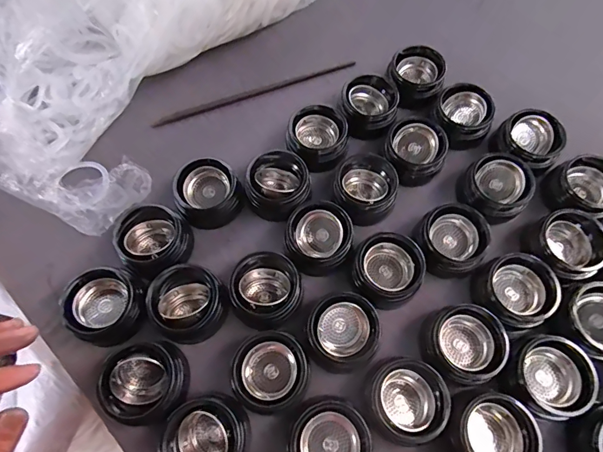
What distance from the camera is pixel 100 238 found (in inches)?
15.07

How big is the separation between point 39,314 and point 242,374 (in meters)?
0.199

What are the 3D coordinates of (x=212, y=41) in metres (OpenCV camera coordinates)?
(-0.098, -0.205, 0.441)

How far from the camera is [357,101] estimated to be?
1.422 ft

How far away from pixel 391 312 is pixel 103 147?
0.337 meters

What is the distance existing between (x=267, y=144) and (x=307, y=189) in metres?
0.089

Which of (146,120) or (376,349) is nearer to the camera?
(376,349)

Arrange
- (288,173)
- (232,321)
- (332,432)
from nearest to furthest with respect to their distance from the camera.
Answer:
(332,432)
(232,321)
(288,173)

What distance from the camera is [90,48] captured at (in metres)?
0.463

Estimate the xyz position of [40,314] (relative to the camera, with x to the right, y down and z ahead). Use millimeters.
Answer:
(-236, 80, 364)

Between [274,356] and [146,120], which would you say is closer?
[274,356]

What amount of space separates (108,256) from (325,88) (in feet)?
0.960

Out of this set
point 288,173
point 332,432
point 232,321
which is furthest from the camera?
point 288,173

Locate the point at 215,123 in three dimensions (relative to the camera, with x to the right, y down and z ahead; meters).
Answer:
(-0.095, -0.114, 0.439)

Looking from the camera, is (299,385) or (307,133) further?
(307,133)

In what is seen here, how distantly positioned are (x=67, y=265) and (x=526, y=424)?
41.0cm

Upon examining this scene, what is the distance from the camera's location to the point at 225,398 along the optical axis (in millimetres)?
330

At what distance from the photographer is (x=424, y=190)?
0.410 metres

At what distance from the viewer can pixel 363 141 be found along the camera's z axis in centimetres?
43.2

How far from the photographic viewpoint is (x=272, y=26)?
47.8 cm

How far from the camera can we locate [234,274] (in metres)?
0.355

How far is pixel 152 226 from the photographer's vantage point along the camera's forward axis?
1.255 feet

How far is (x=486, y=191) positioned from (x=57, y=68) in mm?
479
